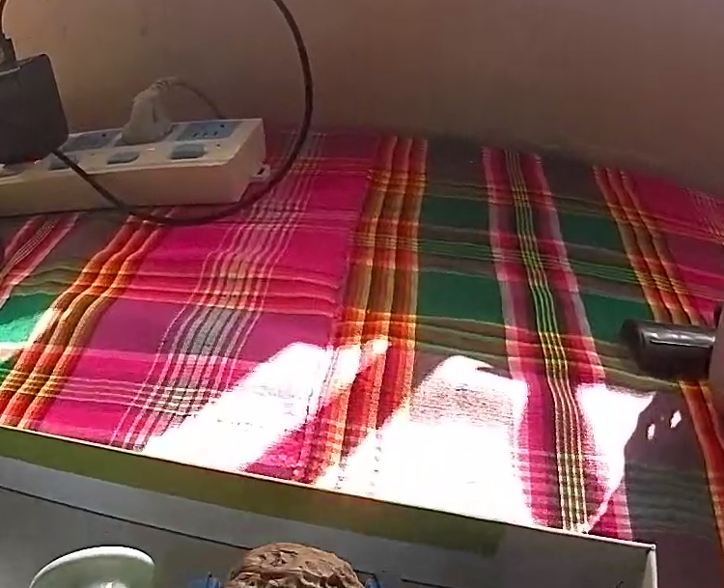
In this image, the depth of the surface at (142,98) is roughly 13.5 inches.
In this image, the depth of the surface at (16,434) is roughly 5.6 inches.
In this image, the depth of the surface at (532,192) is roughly 13.6 inches.
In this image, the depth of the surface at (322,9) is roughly 14.5 inches.
